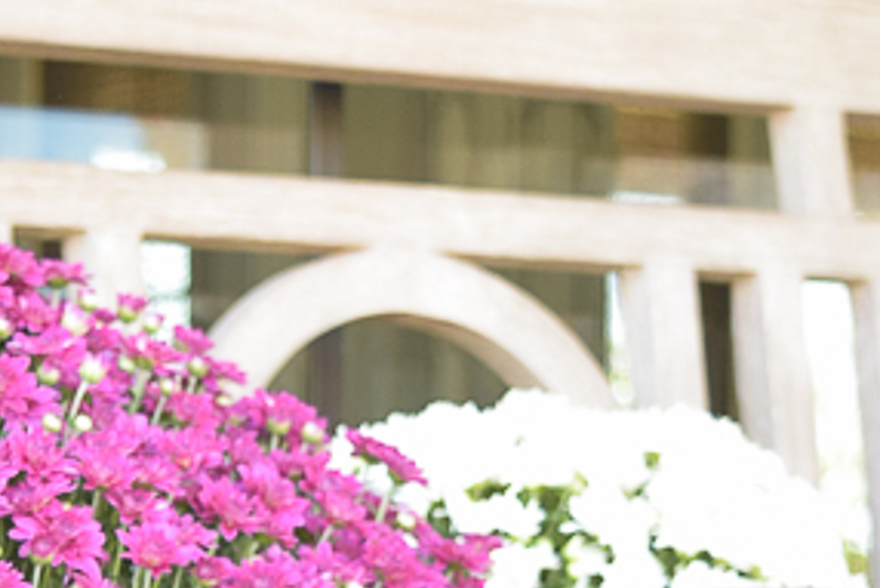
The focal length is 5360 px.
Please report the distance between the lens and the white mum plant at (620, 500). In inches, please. I'd estimate 97.8 inches.
